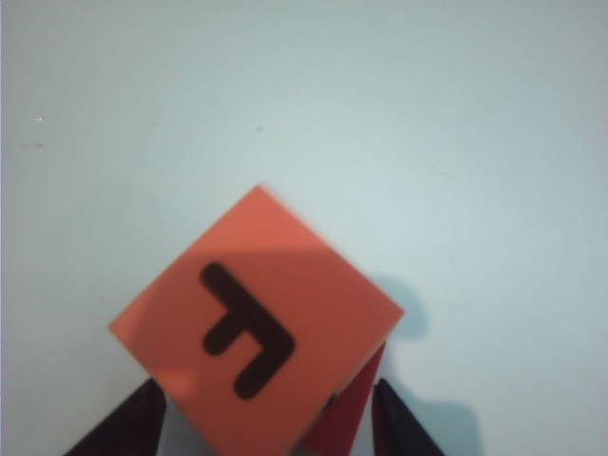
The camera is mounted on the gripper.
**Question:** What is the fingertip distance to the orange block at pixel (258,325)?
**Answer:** 15mm.

